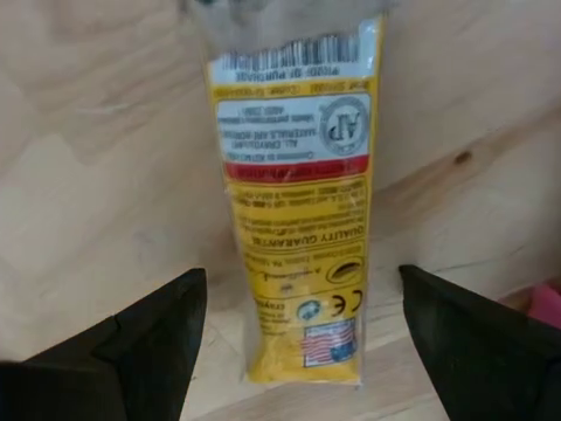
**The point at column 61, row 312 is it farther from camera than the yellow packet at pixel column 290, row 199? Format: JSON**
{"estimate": true}

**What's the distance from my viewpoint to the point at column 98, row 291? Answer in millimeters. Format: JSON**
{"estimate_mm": 133}

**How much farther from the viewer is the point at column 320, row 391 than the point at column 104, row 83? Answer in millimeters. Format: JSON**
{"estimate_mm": 51}

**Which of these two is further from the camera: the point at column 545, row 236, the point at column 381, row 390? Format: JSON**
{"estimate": "point at column 381, row 390"}

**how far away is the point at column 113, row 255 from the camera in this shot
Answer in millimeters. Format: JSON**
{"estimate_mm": 125}

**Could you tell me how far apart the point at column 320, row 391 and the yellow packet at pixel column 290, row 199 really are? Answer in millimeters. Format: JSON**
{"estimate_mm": 98}

